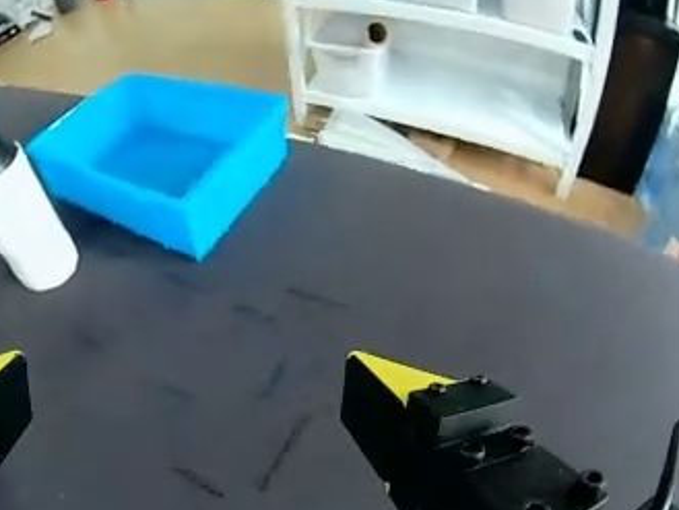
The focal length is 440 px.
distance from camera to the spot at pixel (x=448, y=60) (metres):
1.71
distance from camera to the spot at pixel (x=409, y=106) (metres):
1.55
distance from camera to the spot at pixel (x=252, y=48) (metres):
2.36
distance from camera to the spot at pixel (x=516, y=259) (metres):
0.37
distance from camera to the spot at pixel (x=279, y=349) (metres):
0.31
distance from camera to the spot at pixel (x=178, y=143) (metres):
0.46
